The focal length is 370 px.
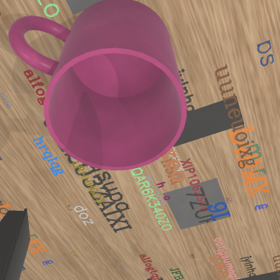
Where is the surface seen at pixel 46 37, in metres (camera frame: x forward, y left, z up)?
(0.299, 0.077, 0.085)

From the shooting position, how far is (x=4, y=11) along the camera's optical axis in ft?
0.936

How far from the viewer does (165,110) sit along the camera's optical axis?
274 millimetres

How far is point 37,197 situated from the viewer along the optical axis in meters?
0.405

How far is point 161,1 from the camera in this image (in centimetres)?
28.6

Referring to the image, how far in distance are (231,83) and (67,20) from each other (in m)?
0.150

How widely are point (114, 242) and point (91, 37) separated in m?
0.299

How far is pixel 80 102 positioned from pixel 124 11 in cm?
7.9

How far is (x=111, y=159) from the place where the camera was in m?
0.258

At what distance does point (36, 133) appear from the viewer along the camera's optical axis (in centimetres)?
35.4

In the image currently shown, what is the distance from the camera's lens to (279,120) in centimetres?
35.3

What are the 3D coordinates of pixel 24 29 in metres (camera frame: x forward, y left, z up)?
(0.236, 0.075, 0.072)

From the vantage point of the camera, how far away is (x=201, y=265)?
0.481 m

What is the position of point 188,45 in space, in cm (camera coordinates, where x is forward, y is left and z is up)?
(30.7, -4.0, 7.8)

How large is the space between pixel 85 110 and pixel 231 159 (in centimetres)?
16.7

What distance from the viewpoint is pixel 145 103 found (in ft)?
1.008
